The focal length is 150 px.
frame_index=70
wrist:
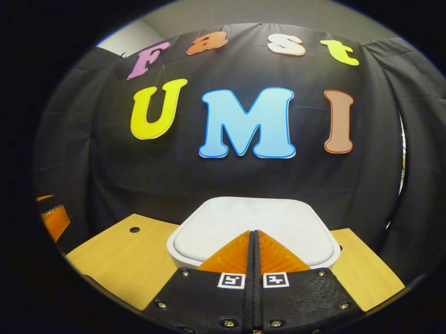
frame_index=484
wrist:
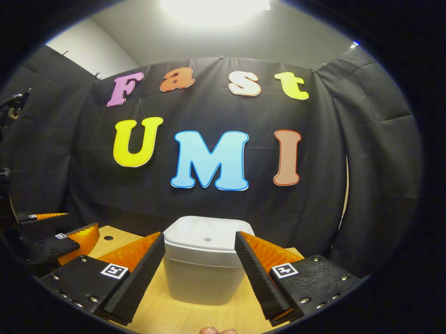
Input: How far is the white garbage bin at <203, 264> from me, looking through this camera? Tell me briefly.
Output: It's about 8.2 inches away.
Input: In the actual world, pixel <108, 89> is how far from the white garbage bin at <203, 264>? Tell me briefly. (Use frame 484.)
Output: ~47.9 inches
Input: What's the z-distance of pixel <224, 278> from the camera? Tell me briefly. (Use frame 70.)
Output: About 2.4 inches.
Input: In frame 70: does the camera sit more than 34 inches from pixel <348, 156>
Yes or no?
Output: no
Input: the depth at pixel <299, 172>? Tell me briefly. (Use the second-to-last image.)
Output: 18.2 inches from the camera.
